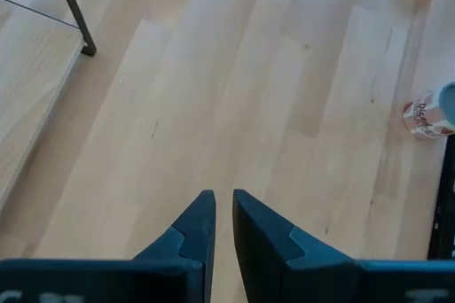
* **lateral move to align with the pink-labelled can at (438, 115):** right 30 cm
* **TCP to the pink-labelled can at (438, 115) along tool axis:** 26 cm
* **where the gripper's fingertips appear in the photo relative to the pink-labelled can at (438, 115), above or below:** below
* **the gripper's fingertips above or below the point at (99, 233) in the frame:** above
